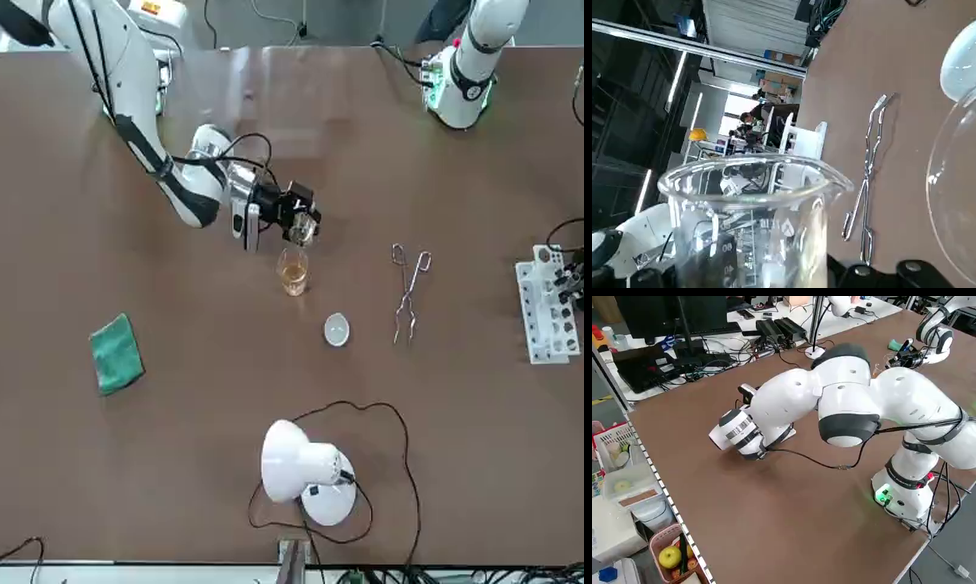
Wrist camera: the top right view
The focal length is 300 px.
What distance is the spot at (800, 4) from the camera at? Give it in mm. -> 1199mm
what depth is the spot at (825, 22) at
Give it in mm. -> 999mm
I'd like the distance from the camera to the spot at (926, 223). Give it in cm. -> 28.9cm
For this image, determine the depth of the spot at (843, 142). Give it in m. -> 0.593m
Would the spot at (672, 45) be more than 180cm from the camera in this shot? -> nope
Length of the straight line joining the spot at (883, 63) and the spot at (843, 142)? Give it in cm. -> 17.5cm
